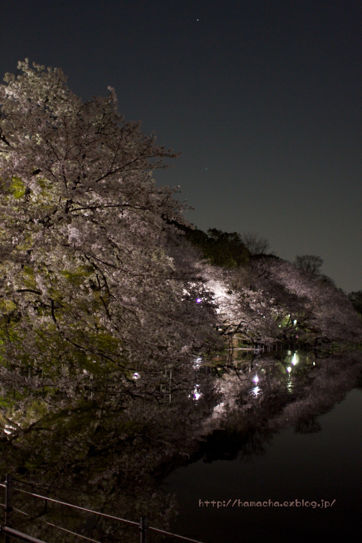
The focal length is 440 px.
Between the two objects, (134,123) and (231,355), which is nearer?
(134,123)

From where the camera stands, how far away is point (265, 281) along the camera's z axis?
47.5 meters

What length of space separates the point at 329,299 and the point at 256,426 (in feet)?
154

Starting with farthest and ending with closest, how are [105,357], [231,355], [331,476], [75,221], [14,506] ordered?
1. [231,355]
2. [105,357]
3. [75,221]
4. [331,476]
5. [14,506]

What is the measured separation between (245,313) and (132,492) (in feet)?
111

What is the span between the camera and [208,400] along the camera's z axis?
1778cm

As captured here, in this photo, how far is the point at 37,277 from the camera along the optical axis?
37.9ft

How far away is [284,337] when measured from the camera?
2292 inches

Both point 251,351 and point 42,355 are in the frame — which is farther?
point 251,351

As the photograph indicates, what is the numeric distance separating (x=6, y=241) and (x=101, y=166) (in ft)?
10.6

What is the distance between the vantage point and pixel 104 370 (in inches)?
577

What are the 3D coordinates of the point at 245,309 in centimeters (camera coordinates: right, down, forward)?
(602, 359, 4162)

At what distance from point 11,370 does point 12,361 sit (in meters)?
0.72

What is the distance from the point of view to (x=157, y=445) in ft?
37.8

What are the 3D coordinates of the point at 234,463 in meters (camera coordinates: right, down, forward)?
(1.27, 4.55, 10.47)

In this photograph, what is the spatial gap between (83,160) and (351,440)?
10938 millimetres

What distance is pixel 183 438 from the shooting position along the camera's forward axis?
12141 millimetres

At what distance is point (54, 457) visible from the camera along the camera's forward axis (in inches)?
402

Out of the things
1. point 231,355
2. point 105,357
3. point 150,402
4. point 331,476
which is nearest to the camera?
point 331,476

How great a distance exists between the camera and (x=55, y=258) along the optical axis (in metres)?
11.8

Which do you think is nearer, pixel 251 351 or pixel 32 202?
pixel 32 202

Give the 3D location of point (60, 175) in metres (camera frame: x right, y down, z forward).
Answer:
(-3.09, -2.46, 11.35)

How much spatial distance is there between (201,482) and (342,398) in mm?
12499
